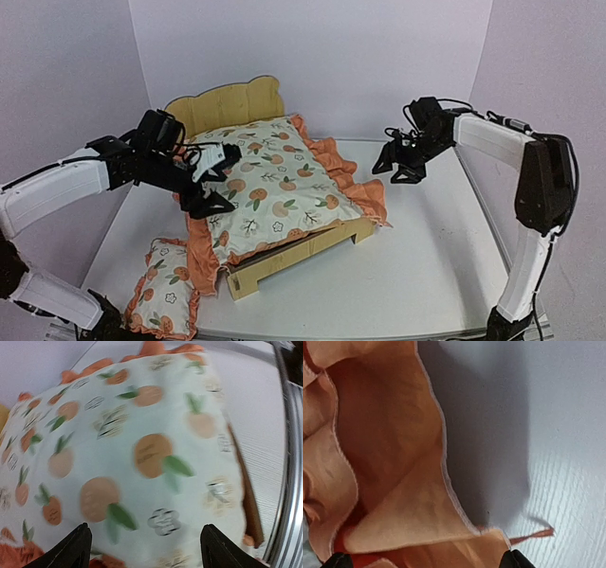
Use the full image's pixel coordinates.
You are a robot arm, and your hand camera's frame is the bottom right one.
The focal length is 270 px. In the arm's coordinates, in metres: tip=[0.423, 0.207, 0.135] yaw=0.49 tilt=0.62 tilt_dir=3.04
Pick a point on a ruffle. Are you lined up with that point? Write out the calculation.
Ruffle: pixel (379, 444)
Going straight down, the gripper lands at: (512, 472)
Gap right in the picture ≈ -0.073 m
Gap up in the picture ≈ 0.032 m
Picture right, in the arm's axes = (cos(yaw), sin(yaw)) = (cos(0.49), sin(0.49)) = (0.882, 0.471)
Picture up, in the arm's axes = (-sin(yaw), cos(yaw)) = (-0.471, 0.882)
Move = gap right × picture right + gap up × picture up = -0.073 × (0.882, 0.471) + 0.032 × (-0.471, 0.882) = (-0.079, -0.006) m
New position = tip + move = (0.423, 0.207) + (-0.079, -0.006) = (0.344, 0.201) m
Distance to move = √((-0.079)² + (-0.006)²) = 0.079 m
Lined up (within 0.02 m)? 0.079 ≥ 0.02, so no
